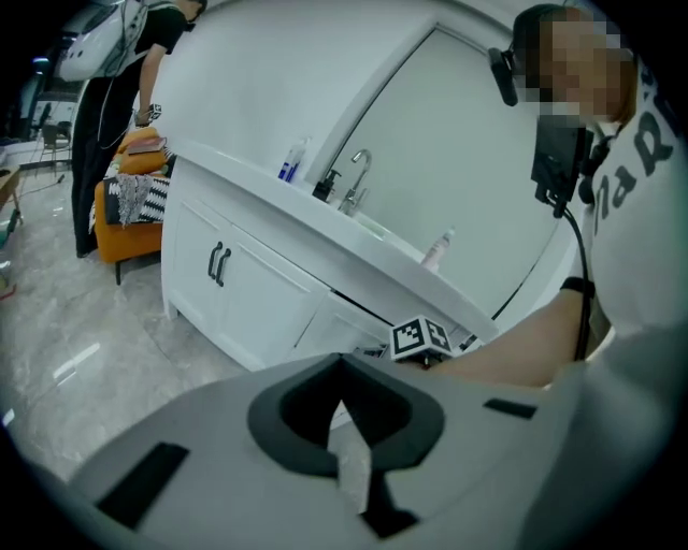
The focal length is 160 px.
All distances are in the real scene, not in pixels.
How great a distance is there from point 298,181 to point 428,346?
841 mm

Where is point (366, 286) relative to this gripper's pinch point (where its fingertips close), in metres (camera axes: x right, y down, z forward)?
(0.041, -0.031, 0.224)

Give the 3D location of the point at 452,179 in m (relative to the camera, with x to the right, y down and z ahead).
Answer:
(0.627, -0.551, 0.748)

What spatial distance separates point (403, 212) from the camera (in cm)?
86.3

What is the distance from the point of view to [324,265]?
33.7cm

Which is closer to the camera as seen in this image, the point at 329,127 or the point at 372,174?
the point at 329,127

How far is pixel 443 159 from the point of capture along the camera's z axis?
28.33 inches

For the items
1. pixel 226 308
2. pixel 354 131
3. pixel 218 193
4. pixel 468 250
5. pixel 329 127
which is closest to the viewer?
pixel 218 193

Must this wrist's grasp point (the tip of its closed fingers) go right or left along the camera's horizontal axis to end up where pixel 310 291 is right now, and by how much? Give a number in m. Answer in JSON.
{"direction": "left", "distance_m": 0.082}

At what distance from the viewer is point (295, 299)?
1.238ft

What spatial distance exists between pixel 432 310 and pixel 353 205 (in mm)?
519

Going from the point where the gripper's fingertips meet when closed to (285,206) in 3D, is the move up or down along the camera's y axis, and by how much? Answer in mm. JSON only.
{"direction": "up", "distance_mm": 181}

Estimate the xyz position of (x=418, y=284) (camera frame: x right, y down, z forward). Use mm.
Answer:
(138, 15, 278)

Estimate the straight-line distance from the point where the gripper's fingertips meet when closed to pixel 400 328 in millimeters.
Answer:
185

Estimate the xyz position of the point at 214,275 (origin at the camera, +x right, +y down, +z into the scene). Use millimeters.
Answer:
(-369, -1, 397)

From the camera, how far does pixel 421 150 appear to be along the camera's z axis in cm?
73.0

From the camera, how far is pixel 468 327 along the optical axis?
0.287 metres

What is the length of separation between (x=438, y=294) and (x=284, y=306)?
346 mm

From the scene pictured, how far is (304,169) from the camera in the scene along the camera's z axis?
0.711 meters

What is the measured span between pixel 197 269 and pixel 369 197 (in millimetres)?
879

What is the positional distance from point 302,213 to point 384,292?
22.4cm

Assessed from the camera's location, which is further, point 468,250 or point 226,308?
point 468,250

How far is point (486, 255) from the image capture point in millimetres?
840

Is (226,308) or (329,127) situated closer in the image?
(226,308)

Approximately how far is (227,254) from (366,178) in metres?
0.812

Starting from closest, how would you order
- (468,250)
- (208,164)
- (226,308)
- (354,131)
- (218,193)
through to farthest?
(208,164), (218,193), (226,308), (354,131), (468,250)

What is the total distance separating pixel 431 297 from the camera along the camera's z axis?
28.2 centimetres
